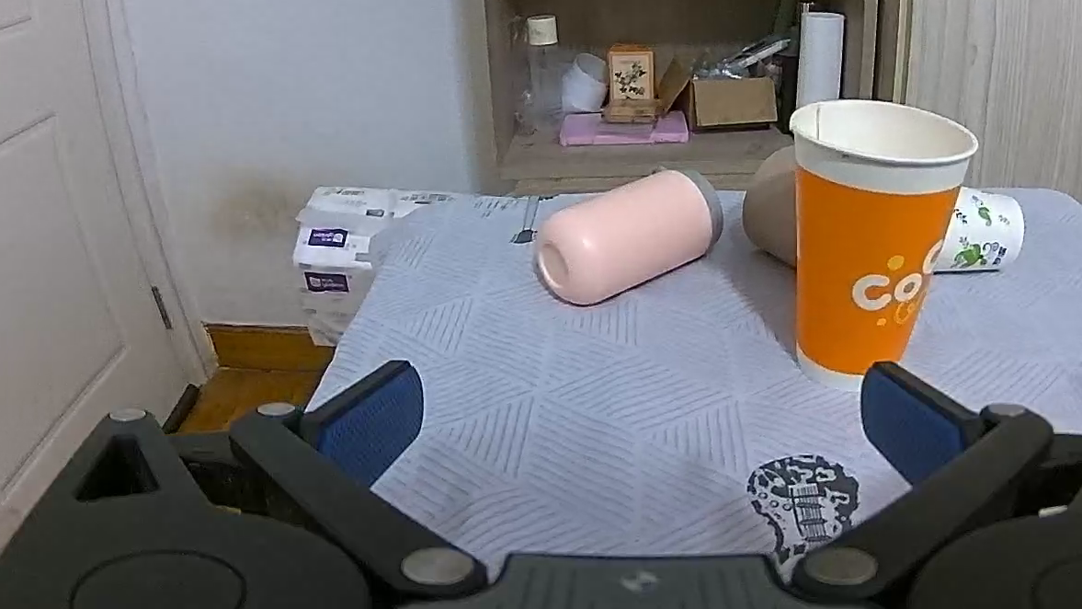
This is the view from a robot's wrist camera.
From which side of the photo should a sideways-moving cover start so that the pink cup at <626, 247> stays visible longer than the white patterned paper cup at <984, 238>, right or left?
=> right
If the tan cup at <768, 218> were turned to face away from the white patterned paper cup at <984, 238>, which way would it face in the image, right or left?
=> left
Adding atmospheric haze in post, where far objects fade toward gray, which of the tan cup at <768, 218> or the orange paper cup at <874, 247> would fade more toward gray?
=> the tan cup
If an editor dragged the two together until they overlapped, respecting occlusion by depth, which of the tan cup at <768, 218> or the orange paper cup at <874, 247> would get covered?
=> the tan cup
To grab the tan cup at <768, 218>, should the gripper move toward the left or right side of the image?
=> right
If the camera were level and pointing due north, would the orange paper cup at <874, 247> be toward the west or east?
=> east
